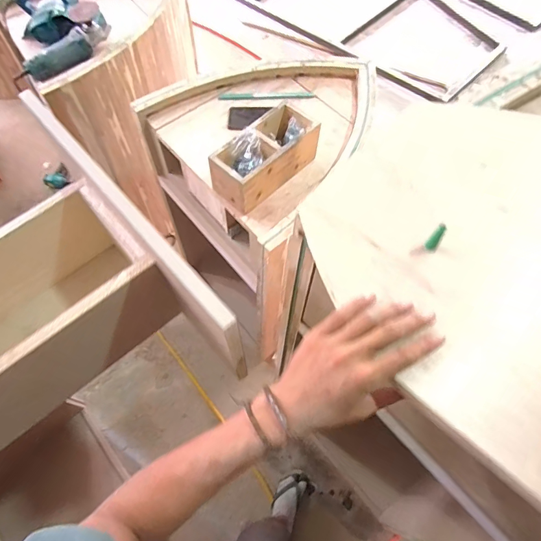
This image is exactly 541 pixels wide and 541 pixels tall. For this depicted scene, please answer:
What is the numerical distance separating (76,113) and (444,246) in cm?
120.0

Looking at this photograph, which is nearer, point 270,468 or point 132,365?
point 270,468

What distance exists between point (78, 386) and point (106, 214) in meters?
0.277

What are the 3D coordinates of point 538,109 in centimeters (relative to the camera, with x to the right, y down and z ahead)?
(40.0, -23.6, 62.4)

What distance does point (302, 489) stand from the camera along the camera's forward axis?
4.263 feet

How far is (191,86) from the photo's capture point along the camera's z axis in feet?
3.695

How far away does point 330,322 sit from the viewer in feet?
1.189

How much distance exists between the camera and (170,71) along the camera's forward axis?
1.482 metres

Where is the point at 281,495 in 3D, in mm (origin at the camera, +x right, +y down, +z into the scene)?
(38, 849, 1300)

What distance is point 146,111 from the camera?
3.477ft

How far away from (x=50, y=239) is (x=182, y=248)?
129.5cm

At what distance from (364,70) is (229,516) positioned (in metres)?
1.618

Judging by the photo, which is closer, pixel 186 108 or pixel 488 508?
pixel 488 508

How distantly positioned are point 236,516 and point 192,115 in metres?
1.445

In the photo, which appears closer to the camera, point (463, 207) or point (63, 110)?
point (463, 207)

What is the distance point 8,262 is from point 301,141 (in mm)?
660

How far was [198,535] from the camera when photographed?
1.334 meters

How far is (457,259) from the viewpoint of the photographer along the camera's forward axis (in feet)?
1.351

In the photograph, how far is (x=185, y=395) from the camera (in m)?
1.507

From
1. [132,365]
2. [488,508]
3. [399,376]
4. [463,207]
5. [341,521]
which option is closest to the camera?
[399,376]

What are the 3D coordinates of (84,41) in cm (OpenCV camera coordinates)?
(-59.2, -71.2, 118.8)

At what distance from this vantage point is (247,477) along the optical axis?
4.663 feet

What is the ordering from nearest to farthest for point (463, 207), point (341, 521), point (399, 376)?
point (399, 376) → point (463, 207) → point (341, 521)
